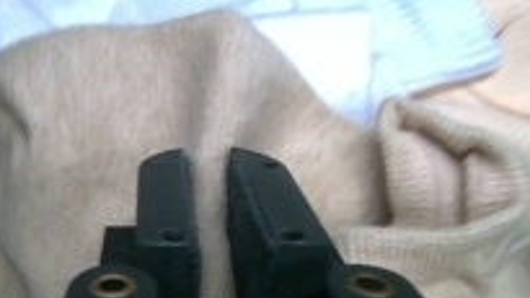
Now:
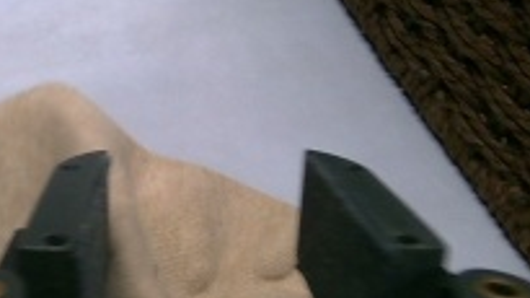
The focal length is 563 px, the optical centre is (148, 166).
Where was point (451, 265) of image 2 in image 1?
on the gripper
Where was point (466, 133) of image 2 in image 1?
out of view
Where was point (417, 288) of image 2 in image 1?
on the gripper
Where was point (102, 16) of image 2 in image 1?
out of view
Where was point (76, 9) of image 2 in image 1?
out of view
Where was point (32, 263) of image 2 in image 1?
on the gripper
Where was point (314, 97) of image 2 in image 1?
out of view
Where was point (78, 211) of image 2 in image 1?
on the gripper
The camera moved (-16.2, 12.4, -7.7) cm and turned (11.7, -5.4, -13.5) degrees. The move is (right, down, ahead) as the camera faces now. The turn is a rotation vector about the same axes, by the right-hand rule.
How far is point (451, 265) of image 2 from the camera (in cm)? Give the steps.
Match in image 1: it moves with the camera, so can't triangulate
Depth ≈ 15.8 cm
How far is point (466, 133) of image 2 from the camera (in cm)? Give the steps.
Match in image 1: out of view, so can't triangulate
Depth ≈ 17.1 cm
